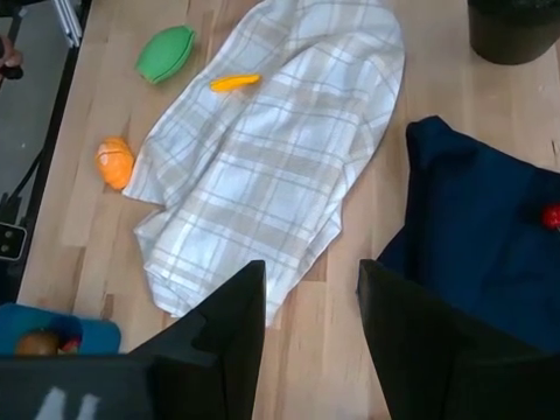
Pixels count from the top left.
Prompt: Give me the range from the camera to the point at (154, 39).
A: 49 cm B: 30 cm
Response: A

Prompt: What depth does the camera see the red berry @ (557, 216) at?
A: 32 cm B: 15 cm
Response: A

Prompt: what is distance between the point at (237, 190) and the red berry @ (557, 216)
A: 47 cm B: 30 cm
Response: B

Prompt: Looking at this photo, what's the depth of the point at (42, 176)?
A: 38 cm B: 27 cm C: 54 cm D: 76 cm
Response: C

